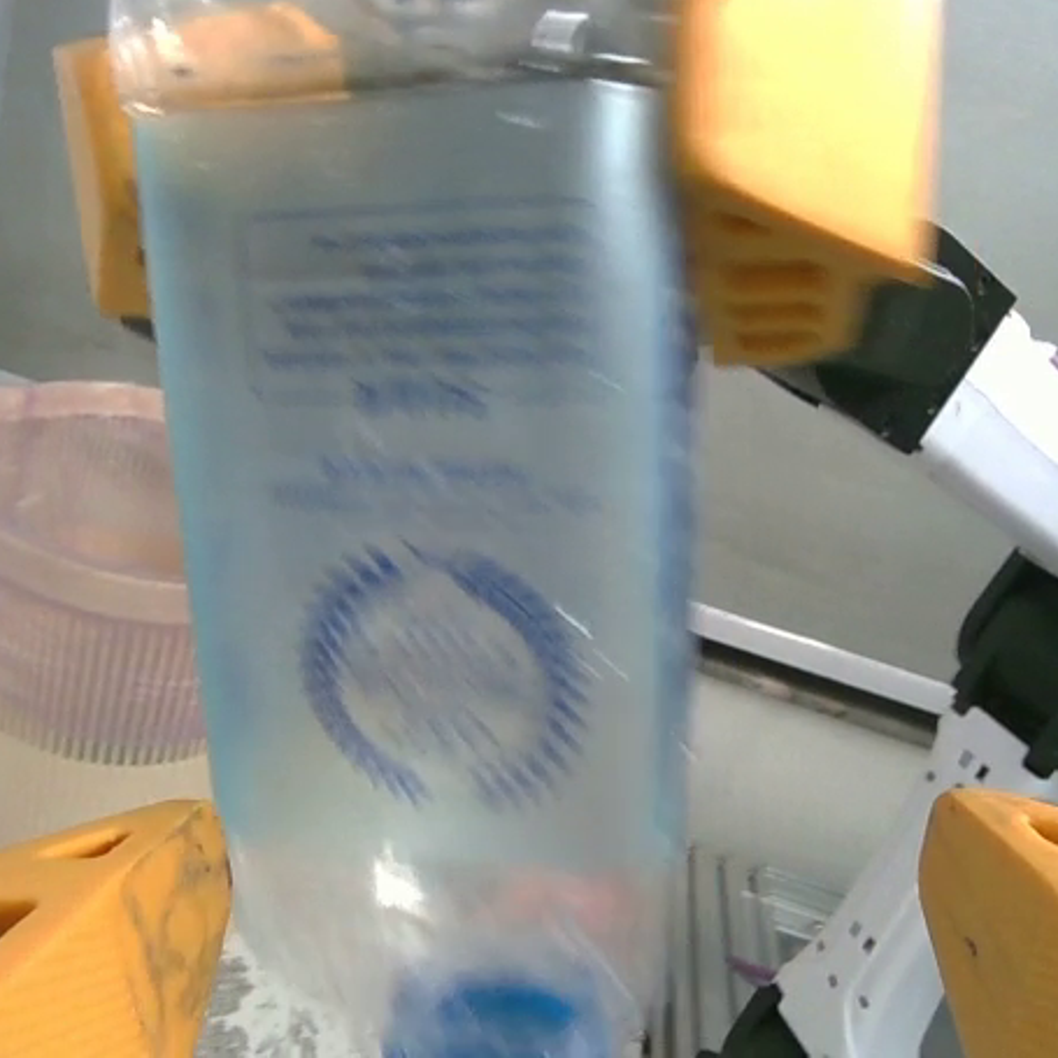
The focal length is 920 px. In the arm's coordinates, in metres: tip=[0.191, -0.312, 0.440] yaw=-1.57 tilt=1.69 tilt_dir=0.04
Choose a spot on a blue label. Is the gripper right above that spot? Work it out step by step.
Blue label: at (442, 680)
Going straight down, the gripper lands at: (573, 841)
Offset right in the image ≈ -0.018 m
Offset up in the image ≈ 0.001 m
Image right, in the arm's axes = (cos(yaw), sin(yaw)) = (cos(-1.57), sin(-1.57)) = (0.001, -1.000)
Image up, in the arm's axes = (-sin(yaw), cos(yaw)) = (1.000, 0.001)
Move = offset right × image right + offset up × image up = -0.018 × (0.001, -1.000) + 0.001 × (1.000, 0.001) = (0.001, 0.018) m
Goal = tip + move = (0.191, -0.312) + (0.001, 0.018) = (0.192, -0.294) m
Length of the move = √(0.001² + 0.018²) = 0.018 m
Lined up (within 0.02 m)? 0.018 < 0.02, so yes
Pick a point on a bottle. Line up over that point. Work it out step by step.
Bottle: at (429, 342)
Going straight down, the gripper lands at: (573, 841)
Offset right in the image ≈ -0.027 m
Offset up in the image ≈ 0.002 m
Image right, in the arm's axes = (cos(yaw), sin(yaw)) = (cos(-1.57), sin(-1.57)) = (0.001, -1.000)
Image up, in the arm's axes = (-sin(yaw), cos(yaw)) = (1.000, 0.001)
Move = offset right × image right + offset up × image up = -0.027 × (0.001, -1.000) + 0.002 × (1.000, 0.001) = (0.002, 0.027) m
Goal = tip + move = (0.191, -0.312) + (0.002, 0.027) = (0.193, -0.285) m
Length of the move = √(0.002² + 0.027²) = 0.027 m
Already lined up (within 0.02 m)? 0.027 ≥ 0.02, so no
